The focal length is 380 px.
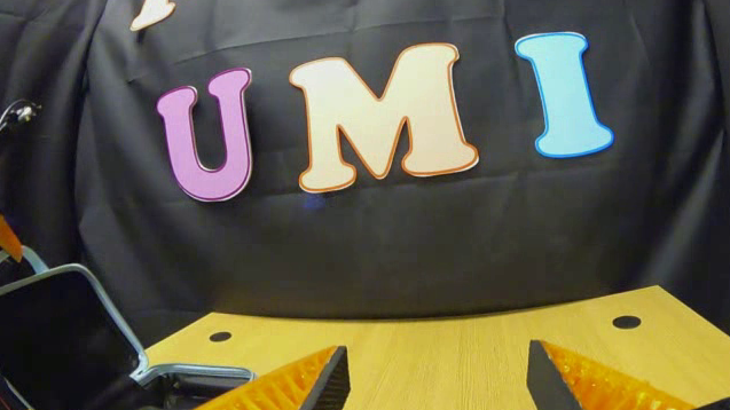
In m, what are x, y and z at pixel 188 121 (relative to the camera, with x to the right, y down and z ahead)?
(-0.464, -0.231, 0.850)

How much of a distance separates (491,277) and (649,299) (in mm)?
394

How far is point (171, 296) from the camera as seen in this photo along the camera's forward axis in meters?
0.950

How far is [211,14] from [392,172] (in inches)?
29.19

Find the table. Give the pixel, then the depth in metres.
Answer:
[413, 375], 0.590 metres

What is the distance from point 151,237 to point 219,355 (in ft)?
1.445

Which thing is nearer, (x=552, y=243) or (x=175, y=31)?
(x=552, y=243)

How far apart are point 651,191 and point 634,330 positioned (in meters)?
0.372

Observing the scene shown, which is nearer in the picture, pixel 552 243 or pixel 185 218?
pixel 552 243

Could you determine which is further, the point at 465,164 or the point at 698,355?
the point at 465,164

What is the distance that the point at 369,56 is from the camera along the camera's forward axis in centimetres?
77.8

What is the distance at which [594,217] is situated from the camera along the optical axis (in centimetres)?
69.3

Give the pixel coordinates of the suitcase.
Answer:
(52, 340)

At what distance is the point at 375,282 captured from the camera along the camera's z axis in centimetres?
81.6

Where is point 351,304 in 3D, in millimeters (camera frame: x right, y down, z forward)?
(-39, 264, 842)

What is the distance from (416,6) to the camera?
75.6 cm

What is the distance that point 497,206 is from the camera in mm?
736

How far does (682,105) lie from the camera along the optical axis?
621 millimetres

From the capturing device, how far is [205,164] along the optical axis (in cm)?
86.2
